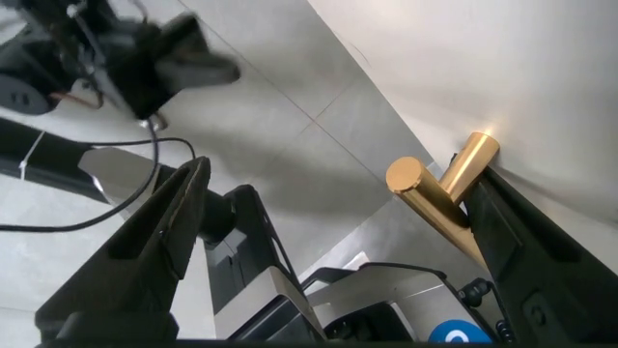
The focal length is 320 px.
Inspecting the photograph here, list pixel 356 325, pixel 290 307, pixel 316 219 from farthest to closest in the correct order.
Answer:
pixel 316 219, pixel 356 325, pixel 290 307

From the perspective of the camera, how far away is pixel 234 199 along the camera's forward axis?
637mm

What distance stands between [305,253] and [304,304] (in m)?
0.504

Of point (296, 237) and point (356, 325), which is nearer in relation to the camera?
point (356, 325)

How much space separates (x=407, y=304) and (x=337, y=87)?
0.431m

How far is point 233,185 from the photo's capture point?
0.739 meters

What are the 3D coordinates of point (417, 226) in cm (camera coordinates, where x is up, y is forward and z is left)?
(-14.1, 83.5, -29.0)

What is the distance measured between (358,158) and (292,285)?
388 millimetres

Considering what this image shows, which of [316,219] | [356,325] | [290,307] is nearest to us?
[290,307]

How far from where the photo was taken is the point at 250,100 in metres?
0.601

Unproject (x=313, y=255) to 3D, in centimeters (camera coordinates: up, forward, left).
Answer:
(-25.9, 99.6, -1.6)

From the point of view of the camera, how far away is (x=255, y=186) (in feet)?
2.479

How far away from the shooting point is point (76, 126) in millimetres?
553

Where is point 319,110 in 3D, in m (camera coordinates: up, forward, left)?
(0.131, 0.656, -0.022)

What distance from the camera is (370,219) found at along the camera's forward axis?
3.102ft

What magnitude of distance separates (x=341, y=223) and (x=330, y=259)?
0.143 meters

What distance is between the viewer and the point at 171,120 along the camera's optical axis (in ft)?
1.953

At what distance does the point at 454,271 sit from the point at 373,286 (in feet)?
0.755

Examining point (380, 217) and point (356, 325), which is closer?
point (356, 325)

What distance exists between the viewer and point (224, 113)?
60.7 cm

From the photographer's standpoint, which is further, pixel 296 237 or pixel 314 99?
pixel 296 237

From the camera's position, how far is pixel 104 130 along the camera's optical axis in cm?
57.1

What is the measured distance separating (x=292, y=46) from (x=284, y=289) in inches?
15.92
